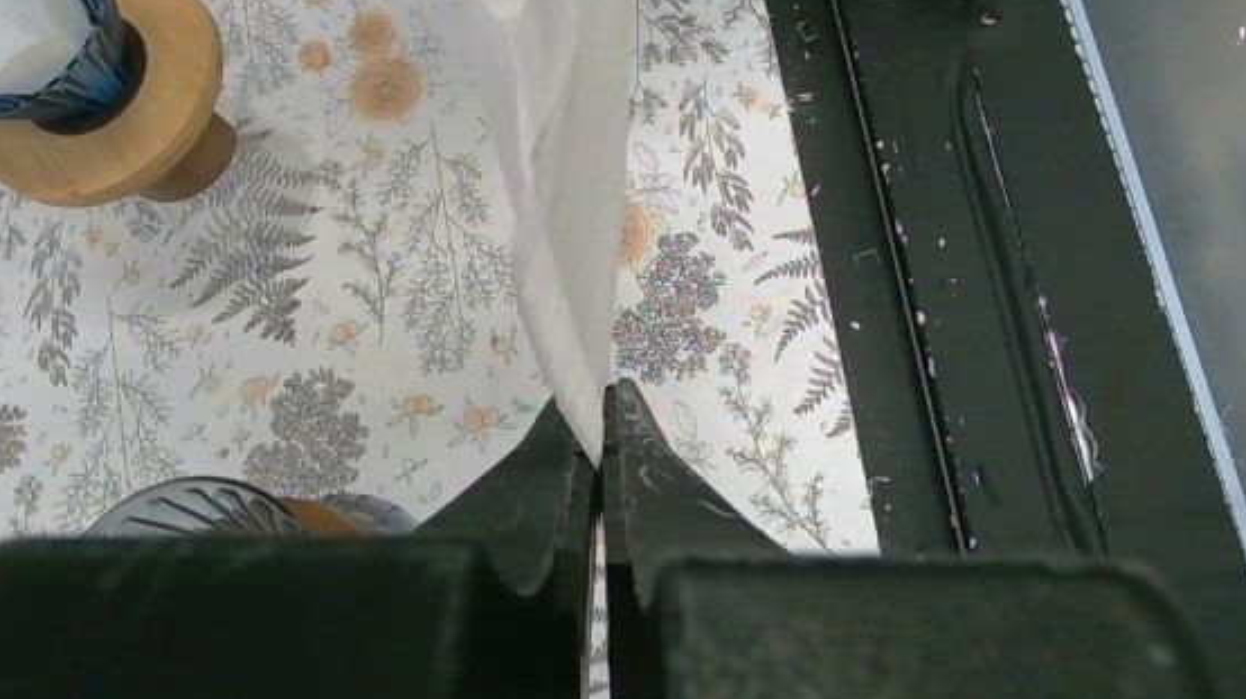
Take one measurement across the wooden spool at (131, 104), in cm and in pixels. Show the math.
Physical span ≈ 10.8 cm
Edges: (45, 203), (210, 17)
Span in the image = √((210 - 45)² + (203 - 17)²) = 249 px
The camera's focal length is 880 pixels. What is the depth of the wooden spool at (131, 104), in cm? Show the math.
Depth = focal length × physical span / span in the image = 880 × 10.8 / 249 = 38.2 cm
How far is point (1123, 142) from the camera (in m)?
0.464
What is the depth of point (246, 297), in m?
0.509
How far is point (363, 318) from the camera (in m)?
0.496
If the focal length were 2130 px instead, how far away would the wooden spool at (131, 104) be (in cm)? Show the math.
Depth = focal length × physical span / span in the image = 2130 × 10.8 / 249 = 92.4 cm
